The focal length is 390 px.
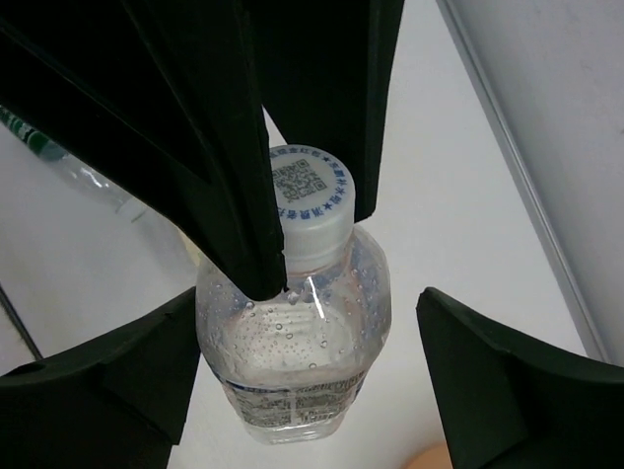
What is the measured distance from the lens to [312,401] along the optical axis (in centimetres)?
13.4

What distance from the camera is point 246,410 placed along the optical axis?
0.139 m

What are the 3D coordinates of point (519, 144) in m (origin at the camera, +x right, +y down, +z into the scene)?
(0.354, -0.153, 0.653)

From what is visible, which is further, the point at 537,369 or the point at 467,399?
the point at 467,399

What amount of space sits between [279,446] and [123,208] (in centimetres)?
36.1

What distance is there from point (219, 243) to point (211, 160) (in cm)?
2.6

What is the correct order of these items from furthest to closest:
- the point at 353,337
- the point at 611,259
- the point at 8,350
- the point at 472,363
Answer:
the point at 611,259
the point at 8,350
the point at 353,337
the point at 472,363

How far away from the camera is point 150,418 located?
9.7 centimetres

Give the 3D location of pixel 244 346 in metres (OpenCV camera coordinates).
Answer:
(-0.019, 0.032, 0.112)

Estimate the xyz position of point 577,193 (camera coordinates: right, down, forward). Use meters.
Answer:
(0.425, -0.066, 0.608)

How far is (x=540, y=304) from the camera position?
2.079 ft

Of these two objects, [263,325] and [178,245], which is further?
[178,245]

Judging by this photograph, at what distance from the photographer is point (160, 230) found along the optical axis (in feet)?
1.574

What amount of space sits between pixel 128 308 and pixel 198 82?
18.57 inches

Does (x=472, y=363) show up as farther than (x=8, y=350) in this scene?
No

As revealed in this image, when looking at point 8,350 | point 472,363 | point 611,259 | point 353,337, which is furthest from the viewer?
point 611,259

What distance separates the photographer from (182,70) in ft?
0.173

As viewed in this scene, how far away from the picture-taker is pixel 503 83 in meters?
0.635

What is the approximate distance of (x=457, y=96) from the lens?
60.8 cm

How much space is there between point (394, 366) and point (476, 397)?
49.0cm

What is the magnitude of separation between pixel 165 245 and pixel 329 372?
40.7cm

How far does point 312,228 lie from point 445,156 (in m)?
0.561

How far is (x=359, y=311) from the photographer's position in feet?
0.384
